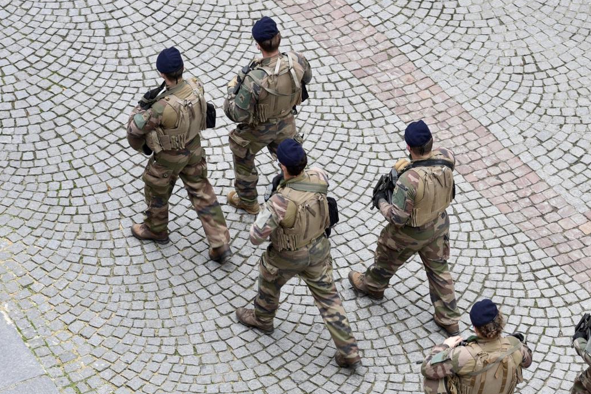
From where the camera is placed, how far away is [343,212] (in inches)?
716

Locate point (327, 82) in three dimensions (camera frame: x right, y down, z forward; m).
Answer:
(0.37, -1.32, 20.65)

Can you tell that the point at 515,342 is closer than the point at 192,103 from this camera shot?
Yes

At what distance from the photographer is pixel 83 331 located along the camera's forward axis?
15834mm

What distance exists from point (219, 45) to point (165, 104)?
5.76 metres

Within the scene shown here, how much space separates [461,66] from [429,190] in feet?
21.9

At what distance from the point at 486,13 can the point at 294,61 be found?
6.58m

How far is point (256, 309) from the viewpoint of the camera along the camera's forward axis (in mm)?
15717

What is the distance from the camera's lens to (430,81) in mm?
20900

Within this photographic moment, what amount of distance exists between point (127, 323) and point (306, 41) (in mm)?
6404

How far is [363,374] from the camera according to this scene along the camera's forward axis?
15.5 m

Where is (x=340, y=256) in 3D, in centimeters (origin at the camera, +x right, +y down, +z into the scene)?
(43, 58, 1751)

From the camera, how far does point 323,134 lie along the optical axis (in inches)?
773

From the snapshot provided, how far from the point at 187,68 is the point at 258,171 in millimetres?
2231

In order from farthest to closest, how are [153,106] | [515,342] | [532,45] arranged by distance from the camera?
1. [532,45]
2. [153,106]
3. [515,342]

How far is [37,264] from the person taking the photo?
16.8m

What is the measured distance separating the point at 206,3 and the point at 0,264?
634 cm

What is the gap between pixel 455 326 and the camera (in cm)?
1598

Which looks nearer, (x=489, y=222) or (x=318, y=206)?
(x=318, y=206)

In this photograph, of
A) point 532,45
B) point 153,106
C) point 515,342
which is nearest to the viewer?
point 515,342

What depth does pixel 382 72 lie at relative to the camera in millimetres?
20985

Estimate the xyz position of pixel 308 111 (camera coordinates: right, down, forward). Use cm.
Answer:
(14, -96, 2005)

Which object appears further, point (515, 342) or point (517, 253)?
point (517, 253)
